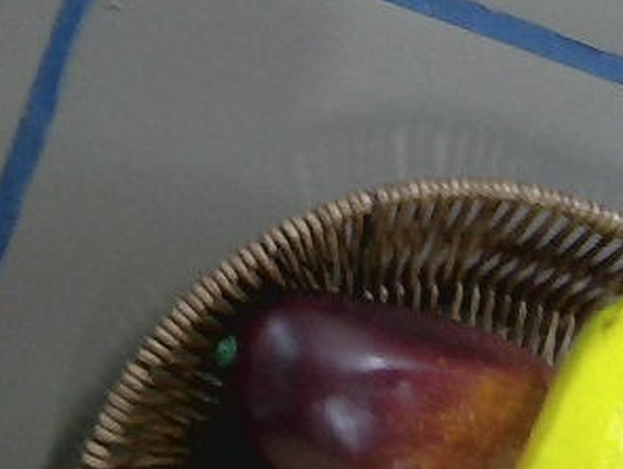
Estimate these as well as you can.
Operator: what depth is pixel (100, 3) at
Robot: The range from the camera to pixel (100, 3) is 12.1 in.
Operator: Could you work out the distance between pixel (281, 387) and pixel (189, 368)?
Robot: Pixel (281, 387) and pixel (189, 368) sit about 1.3 in from each other.
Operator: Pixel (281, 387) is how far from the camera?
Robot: The depth of pixel (281, 387) is 11.0 in.
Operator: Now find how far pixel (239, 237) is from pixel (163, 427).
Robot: The direct distance between pixel (163, 427) and pixel (239, 237) works out to 2.6 in.
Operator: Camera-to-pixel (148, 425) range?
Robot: From the lens, pixel (148, 425) is about 11.5 in away.
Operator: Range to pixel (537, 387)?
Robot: Pixel (537, 387) lies at roughly 11.5 in from the camera.
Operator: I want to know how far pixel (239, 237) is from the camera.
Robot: Judging by eye, pixel (239, 237) is 12.8 in from the camera.
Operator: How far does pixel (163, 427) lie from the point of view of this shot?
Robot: From the viewpoint of this photo, pixel (163, 427) is 11.8 in away.
